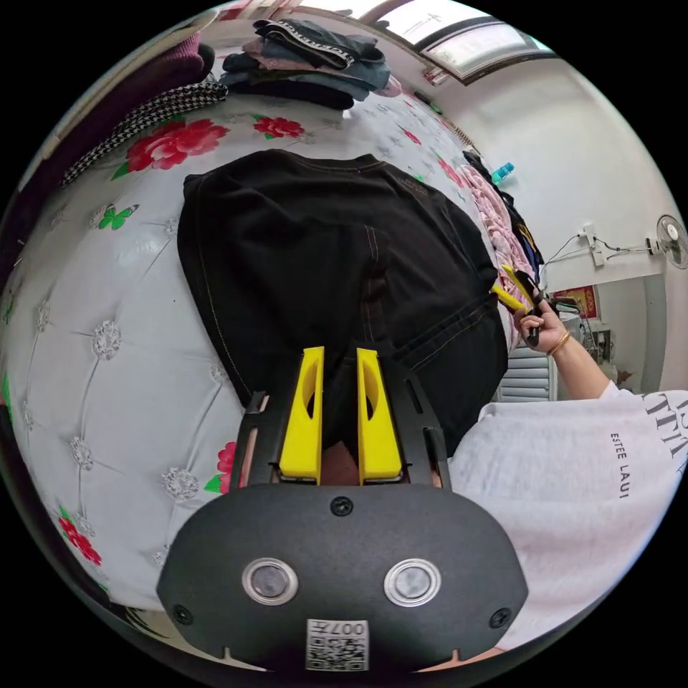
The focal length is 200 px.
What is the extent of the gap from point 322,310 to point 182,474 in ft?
0.606

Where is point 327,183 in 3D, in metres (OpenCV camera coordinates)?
(-0.020, -0.190, 0.185)

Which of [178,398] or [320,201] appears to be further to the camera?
[320,201]

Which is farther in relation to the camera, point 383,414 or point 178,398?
point 178,398

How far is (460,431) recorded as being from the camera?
0.860 feet

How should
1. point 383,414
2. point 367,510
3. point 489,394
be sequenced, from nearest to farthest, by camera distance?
point 367,510
point 383,414
point 489,394

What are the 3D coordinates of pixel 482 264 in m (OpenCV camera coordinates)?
(0.277, -0.172, 0.330)

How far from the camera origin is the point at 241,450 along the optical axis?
64 millimetres

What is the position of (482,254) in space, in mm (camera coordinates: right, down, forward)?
(278, -193, 325)

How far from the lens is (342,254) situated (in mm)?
183

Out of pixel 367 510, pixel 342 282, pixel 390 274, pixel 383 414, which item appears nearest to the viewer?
pixel 367 510

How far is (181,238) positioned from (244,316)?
0.283 ft

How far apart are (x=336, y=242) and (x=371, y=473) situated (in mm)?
194

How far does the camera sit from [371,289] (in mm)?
195

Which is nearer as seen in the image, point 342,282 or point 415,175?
point 342,282

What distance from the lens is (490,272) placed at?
0.330 m

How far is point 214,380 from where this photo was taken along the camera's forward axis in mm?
135

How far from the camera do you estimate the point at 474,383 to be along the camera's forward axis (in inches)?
11.30

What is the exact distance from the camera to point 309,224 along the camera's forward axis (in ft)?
0.561

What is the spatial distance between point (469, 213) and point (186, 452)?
0.741m

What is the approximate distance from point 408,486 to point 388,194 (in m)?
0.327

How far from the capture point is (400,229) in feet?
0.789

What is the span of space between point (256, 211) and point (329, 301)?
0.331 ft
